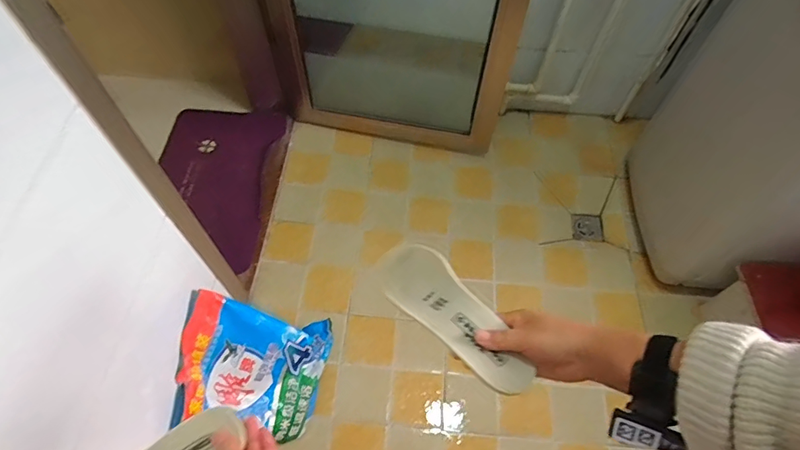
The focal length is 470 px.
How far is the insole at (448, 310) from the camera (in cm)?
55.2
